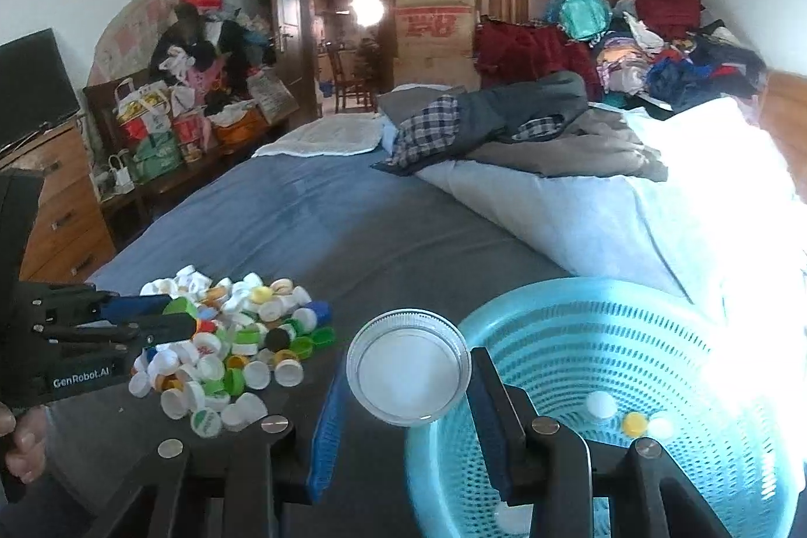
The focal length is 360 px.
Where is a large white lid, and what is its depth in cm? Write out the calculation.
Location: (408, 368)
Edges: (362, 406), (455, 326)
Size in pixels = √((455 − 362)² + (406 − 326)²) = 123 px
Real size ≈ 3.9 cm
Distance from the camera = focal length × real size ÷ size in pixels = 360 × 3.9 ÷ 123 = 11.4 cm
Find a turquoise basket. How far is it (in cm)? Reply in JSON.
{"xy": [528, 322], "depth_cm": 32.8}
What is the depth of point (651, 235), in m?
0.492
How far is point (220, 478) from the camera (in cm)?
5.8
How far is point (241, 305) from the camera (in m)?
0.431
